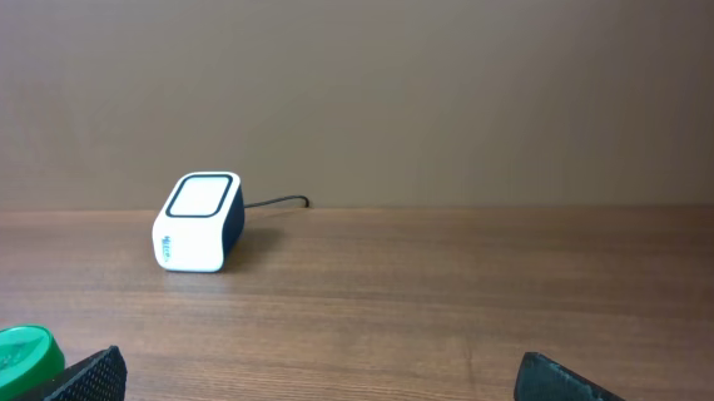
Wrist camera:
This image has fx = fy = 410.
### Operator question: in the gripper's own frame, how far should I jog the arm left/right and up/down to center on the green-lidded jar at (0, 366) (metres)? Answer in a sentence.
It's 0.198 m to the left and 0.113 m down in the gripper's frame.

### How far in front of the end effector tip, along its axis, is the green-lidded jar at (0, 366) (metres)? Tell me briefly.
Close to 0.115 m.

